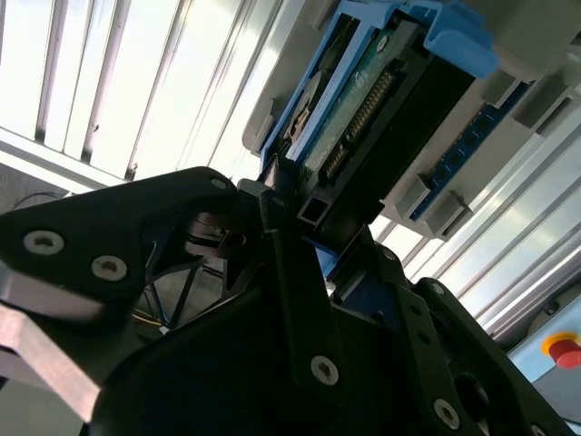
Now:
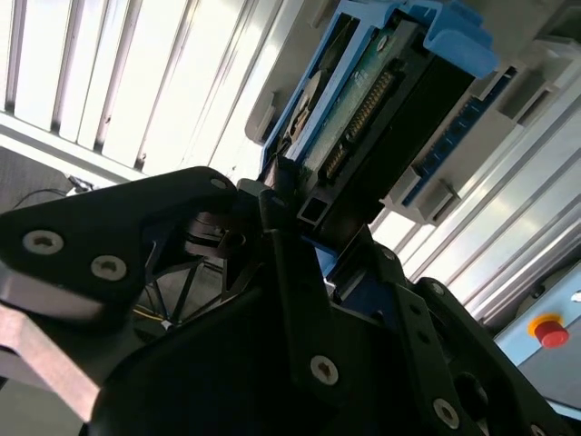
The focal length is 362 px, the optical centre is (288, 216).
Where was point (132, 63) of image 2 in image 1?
[120, 67]
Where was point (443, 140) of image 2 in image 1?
[454, 150]
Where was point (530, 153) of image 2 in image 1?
[547, 163]
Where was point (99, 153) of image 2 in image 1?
[87, 163]
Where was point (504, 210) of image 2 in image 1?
[519, 220]
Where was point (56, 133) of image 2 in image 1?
[41, 143]
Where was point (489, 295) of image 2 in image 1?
[501, 310]
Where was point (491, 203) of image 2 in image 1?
[503, 216]
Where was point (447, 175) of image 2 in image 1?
[458, 187]
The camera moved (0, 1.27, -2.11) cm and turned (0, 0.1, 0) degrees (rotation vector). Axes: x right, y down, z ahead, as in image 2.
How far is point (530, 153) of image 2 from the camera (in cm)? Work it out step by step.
Match in image 1: (547, 163)
Lens distortion: small
Corrected for the turn = (547, 163) rotated by (0, -0.1, 0) degrees = (546, 163)
Shift in x = 546 − 530 = 16 px
Pixels from centre = 546 − 288 = 258 px
Depth = (focal length × move right − pixels from centre × move ahead) / shift = (362 × 0 − 258 × (-2.11)) / 16 = (0 − (-544.38)) / 16 = 544.38 / 16 = 34.0 cm
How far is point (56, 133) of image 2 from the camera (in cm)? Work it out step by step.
Match in image 1: (41, 143)
Lens distortion: small
Corrected for the turn = (41, 143) rotated by (0, -0.1, 0) degrees = (40, 143)
Shift in x = 40 − 56 = -16 px
Pixels from centre = 40 − 288 = -248 px
Depth = (focal length × move right − pixels from centre × move ahead) / shift = (362 × 0 − (-248) × (-2.11)) / (-16) = (0 − 523.28) / (-16) = -523.28 / (-16) = 32.7 cm
